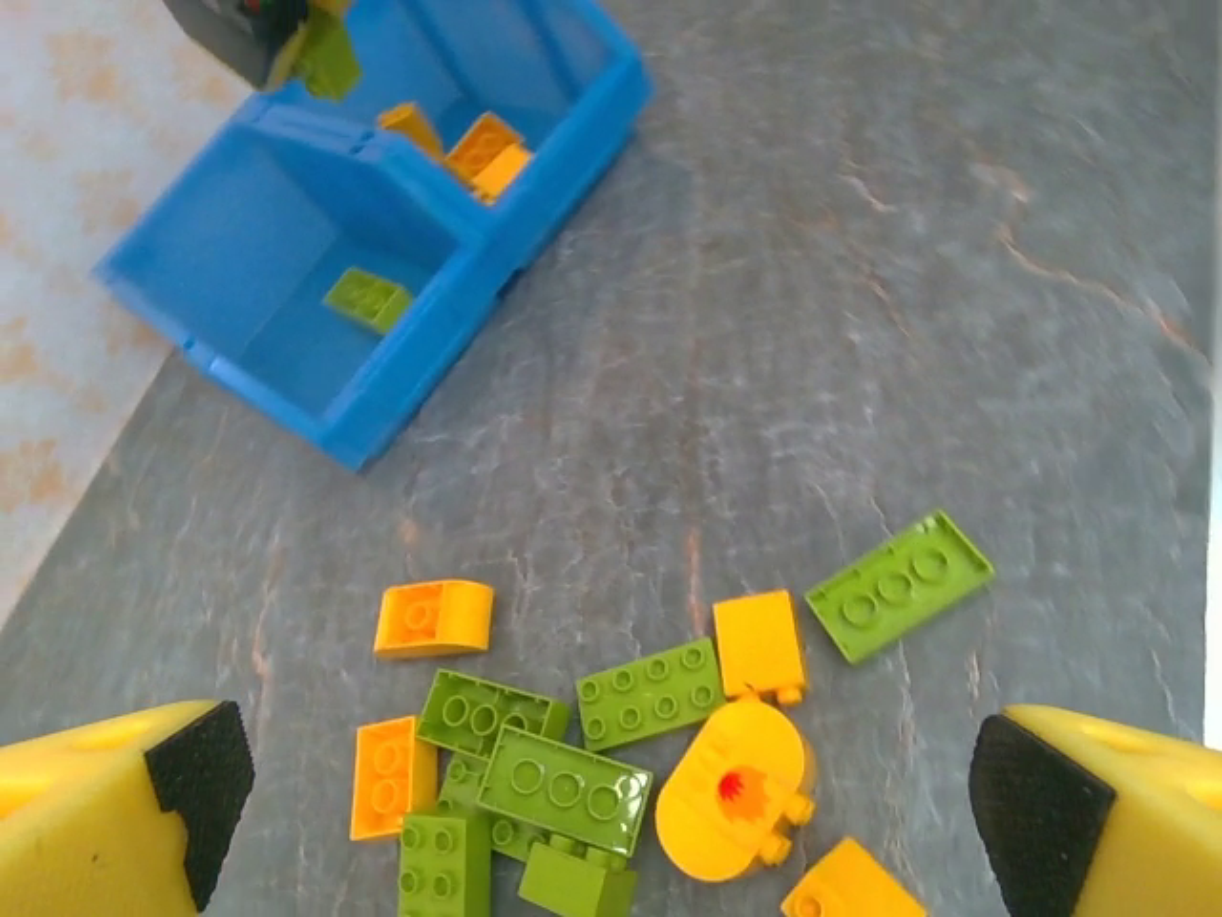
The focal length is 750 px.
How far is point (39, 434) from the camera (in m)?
0.568
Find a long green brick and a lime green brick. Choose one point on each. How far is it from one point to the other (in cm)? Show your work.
Long green brick: at (927, 568), depth ≈ 29.0 cm
Lime green brick: at (443, 849), depth ≈ 29.2 cm
Gap across the image ≈ 21.8 cm
Depth gap = 29.2 - 29.0 = 0.2 cm
Distance = √(gap across the image² + depth gap²) = √(21.8² + 0.2²) = 21.8 cm
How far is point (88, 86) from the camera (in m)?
0.573
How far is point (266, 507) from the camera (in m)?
0.486
